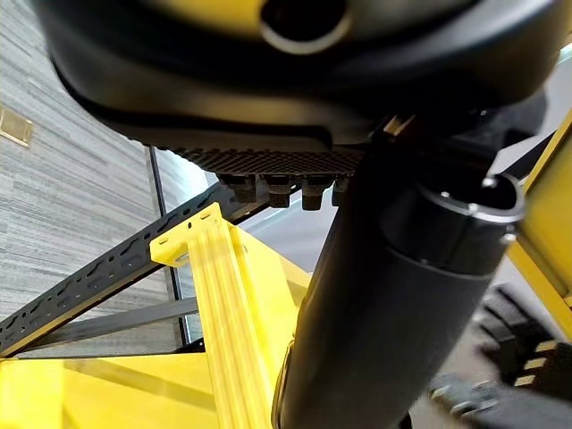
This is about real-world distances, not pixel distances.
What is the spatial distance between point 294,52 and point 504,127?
4.1 centimetres

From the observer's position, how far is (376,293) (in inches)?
2.50

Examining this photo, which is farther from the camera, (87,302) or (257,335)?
(87,302)

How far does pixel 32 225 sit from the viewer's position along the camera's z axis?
2.299ft

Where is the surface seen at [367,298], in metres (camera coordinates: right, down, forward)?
(0.017, 0.018, 0.065)

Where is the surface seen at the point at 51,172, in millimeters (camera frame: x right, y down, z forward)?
(-725, -154, 794)

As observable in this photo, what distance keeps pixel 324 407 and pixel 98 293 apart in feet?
1.068

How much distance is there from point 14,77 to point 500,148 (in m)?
1.257

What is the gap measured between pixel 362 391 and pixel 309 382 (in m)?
0.017

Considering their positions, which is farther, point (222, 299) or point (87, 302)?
point (87, 302)

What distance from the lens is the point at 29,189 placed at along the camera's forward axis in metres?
0.728

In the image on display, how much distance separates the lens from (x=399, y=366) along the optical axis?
0.071 metres

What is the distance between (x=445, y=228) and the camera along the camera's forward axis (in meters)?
0.053

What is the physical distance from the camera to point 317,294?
0.080 metres

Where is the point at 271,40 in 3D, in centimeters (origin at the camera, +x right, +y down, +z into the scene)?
(-0.4, -2.7, 3.9)

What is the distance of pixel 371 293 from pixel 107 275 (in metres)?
0.344

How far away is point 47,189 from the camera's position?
2.519ft

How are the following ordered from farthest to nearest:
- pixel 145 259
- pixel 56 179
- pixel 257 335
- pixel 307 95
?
pixel 56 179
pixel 145 259
pixel 257 335
pixel 307 95

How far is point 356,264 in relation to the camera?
0.066 m

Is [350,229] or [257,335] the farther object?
[257,335]

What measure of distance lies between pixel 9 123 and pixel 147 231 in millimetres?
827

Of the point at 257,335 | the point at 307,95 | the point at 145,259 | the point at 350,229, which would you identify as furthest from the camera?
the point at 145,259

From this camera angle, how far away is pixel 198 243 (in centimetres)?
27.3
